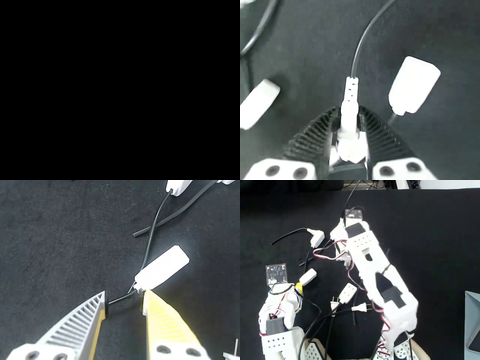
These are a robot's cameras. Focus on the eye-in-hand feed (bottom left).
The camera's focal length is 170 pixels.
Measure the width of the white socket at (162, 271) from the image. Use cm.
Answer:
Approximately 2.1 centimetres
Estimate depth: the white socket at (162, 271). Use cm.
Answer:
Approximately 15.8 centimetres
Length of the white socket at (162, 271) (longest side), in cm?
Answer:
Approximately 5.7 centimetres
